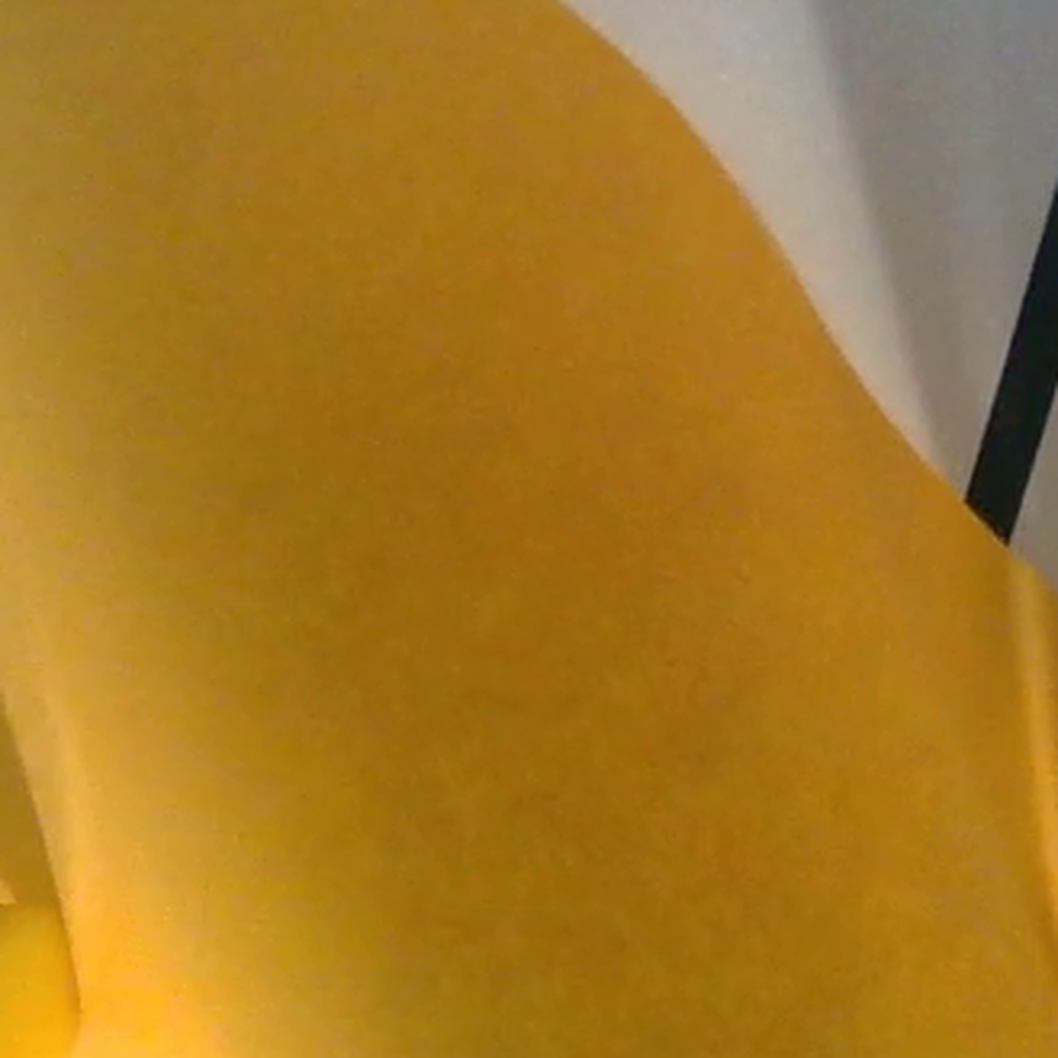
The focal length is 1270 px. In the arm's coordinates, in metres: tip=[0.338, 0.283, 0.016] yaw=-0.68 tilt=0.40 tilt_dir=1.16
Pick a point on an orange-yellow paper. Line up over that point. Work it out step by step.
Orange-yellow paper: pixel (593, 818)
Going straight down, the gripper lands at: (575, 955)
Gap right in the image ≈ 0.001 m
Gap up in the image ≈ 0.011 m
Image right, in the arm's axes = (cos(yaw), sin(yaw)) = (cos(-0.68), sin(-0.68)) = (0.778, -0.629)
Image up, in the arm's axes = (-sin(yaw), cos(yaw)) = (0.629, 0.778)
Move = gap right × image right + gap up × image up = 0.001 × (0.778, -0.629) + 0.011 × (0.629, 0.778) = (0.008, 0.008) m
Goal = tip + move = (0.338, 0.283) + (0.008, 0.008) = (0.346, 0.291) m
Distance to move = √(0.008² + 0.008²) = 0.011 m
Lined up before moving (within 0.02 m)? 0.011 < 0.02, so yes
